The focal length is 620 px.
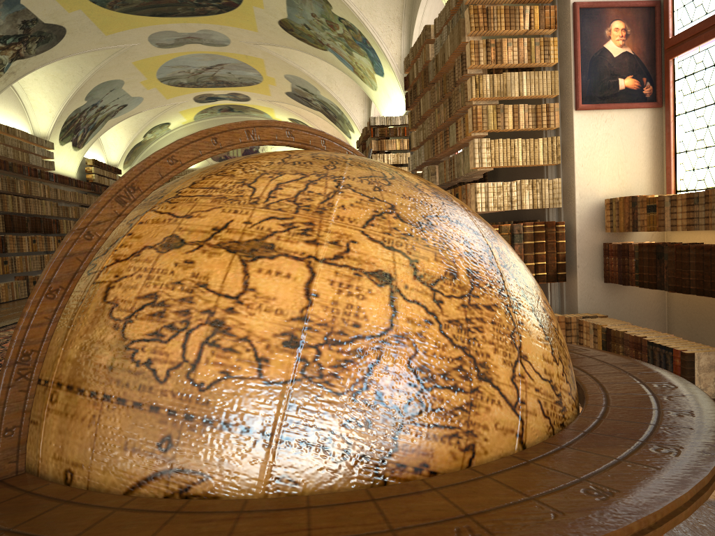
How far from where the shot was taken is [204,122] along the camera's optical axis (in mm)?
30483

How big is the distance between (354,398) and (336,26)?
15272 mm

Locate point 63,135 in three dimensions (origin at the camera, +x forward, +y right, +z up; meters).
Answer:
(21.58, -10.23, 5.04)

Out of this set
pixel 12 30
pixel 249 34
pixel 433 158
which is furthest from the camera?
pixel 249 34

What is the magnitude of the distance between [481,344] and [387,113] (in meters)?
16.2

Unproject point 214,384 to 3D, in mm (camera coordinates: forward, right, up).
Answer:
(657, -152, -111)

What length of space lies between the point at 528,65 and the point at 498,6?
618 mm

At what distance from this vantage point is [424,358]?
0.69 m

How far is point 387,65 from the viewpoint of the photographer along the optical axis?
46.0 feet

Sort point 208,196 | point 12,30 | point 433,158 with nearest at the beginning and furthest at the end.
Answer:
point 208,196 → point 433,158 → point 12,30

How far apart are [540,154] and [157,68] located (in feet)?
61.0

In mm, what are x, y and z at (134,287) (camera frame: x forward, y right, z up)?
(737, -265, -8)

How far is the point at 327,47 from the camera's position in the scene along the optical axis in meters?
16.5

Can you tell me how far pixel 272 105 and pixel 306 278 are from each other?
2798 cm

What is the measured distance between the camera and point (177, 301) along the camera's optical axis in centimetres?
70

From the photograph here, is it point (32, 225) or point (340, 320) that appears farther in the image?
point (32, 225)

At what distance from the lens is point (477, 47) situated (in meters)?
5.79

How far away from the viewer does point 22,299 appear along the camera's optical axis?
16775 millimetres

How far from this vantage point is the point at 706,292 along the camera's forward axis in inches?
178

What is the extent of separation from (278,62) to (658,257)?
17413 millimetres

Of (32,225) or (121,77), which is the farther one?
(121,77)

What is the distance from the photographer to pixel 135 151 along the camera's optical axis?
2940cm
